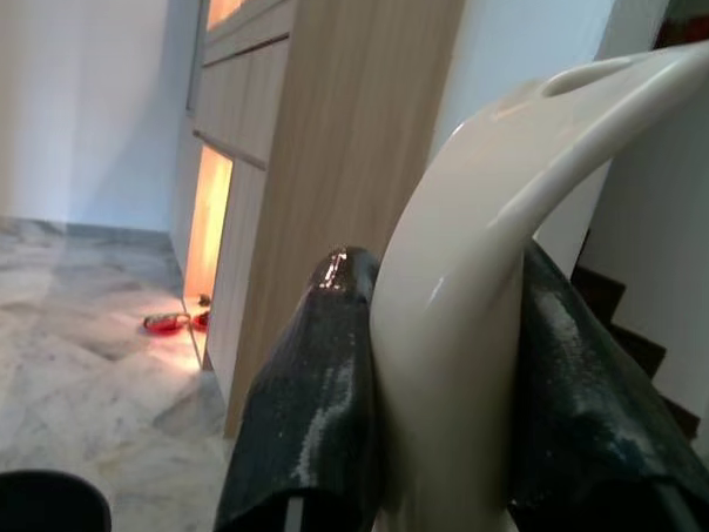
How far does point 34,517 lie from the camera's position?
89.7 centimetres

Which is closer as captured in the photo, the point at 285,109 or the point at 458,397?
the point at 458,397

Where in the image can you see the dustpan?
(524, 181)

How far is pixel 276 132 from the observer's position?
1063mm

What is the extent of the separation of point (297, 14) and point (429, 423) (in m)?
1.11

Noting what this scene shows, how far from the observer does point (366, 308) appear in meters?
0.07

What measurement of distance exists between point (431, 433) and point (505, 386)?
0.01 m

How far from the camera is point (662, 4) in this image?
3.021 ft

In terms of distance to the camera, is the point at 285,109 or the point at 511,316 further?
the point at 285,109

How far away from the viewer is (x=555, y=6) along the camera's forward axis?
3.201ft

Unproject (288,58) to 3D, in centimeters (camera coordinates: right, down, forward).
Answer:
(-15.0, -46.9, 105.7)

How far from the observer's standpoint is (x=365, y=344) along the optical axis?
6.3cm

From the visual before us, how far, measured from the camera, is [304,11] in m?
1.01

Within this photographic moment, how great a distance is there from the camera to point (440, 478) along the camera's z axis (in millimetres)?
63

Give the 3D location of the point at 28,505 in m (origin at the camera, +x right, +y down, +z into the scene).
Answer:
(-0.611, 0.449, 0.893)

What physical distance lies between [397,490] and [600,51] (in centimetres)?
106.8
